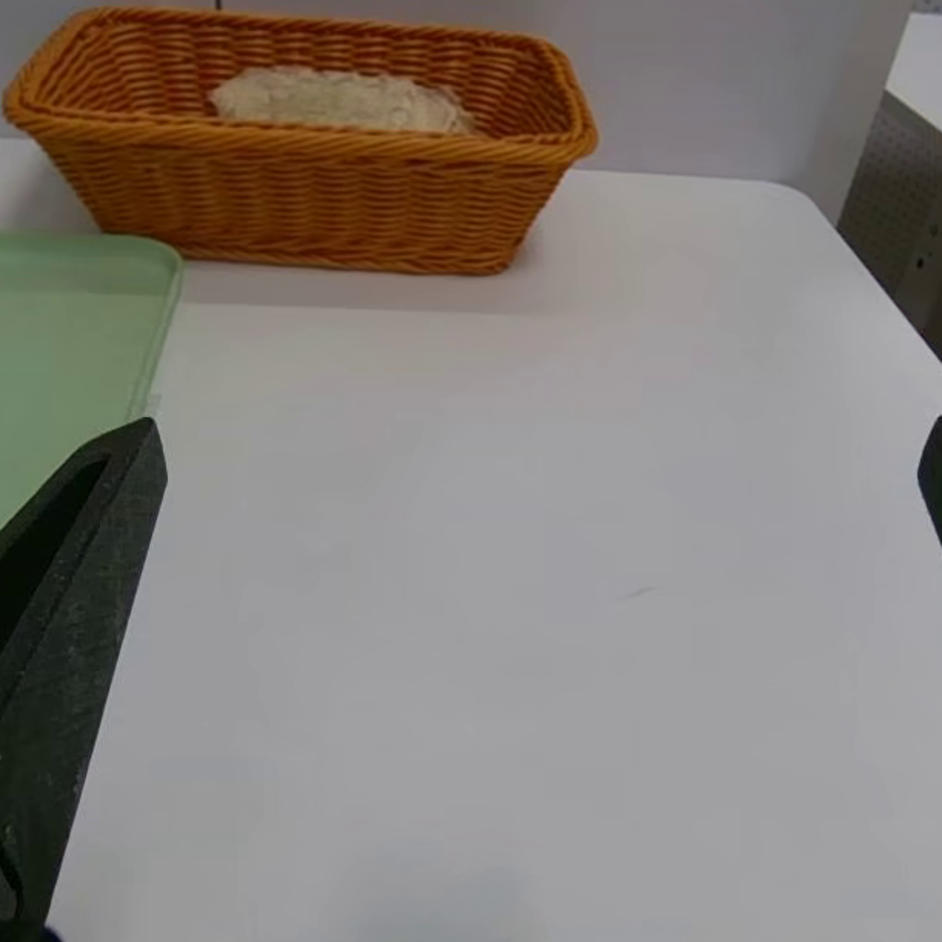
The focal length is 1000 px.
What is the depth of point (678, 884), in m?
0.287
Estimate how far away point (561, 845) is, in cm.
29.3
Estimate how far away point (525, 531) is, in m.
0.399
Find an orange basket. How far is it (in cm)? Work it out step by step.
Pixel: (373, 199)
Edge pixels: (9, 121), (576, 159)
Size in the image = √((576 − 9)² + (159 − 121)²) = 568 px
Real size ≈ 26.8 cm
Distance from the camera = focal length × real size ÷ size in the image = 1000 × 26.8 ÷ 568 = 47.2 cm
